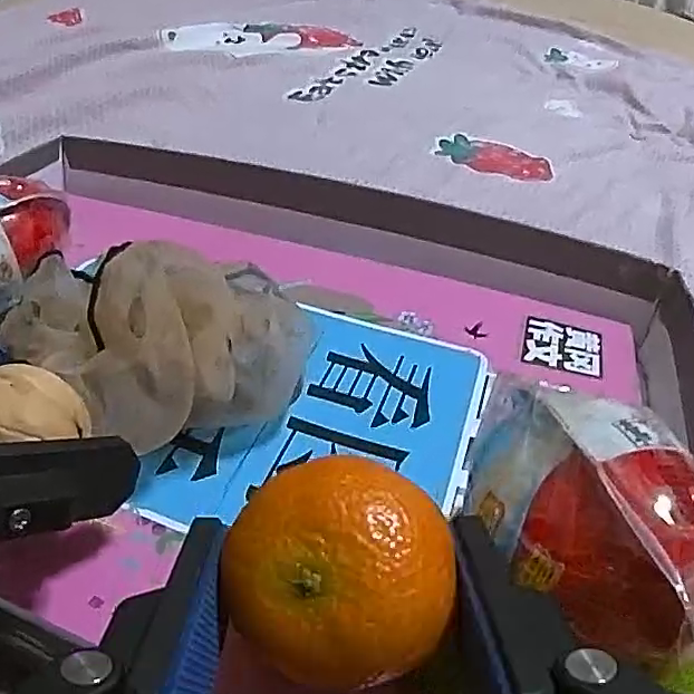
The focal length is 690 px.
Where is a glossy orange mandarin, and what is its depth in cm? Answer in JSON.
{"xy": [338, 570], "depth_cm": 9.6}
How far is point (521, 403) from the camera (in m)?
0.133
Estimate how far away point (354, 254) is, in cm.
29.8
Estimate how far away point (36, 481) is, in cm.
12.3
